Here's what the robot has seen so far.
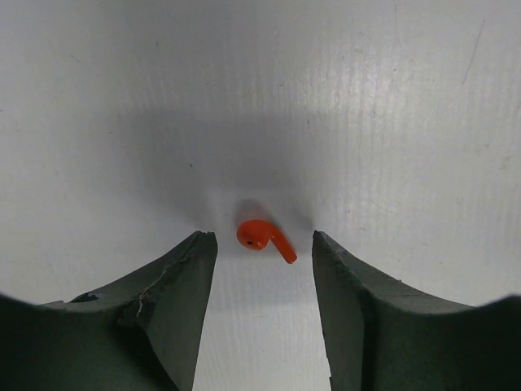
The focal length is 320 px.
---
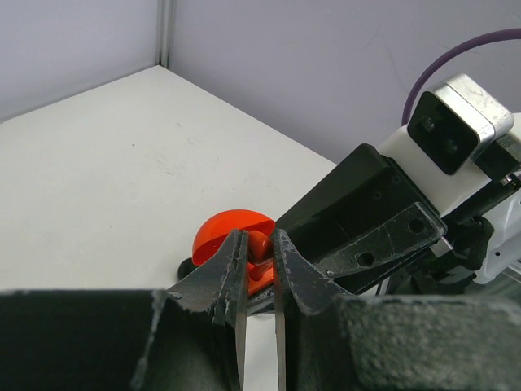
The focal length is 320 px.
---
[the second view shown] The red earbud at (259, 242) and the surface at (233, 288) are 6.0 cm apart.
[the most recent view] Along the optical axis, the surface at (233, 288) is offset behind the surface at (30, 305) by 5.0 cm.
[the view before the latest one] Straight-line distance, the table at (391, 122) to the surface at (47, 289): 19.4 cm.
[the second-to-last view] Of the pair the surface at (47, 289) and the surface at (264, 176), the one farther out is the surface at (47, 289).
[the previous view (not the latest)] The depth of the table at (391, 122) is 13.6 cm.
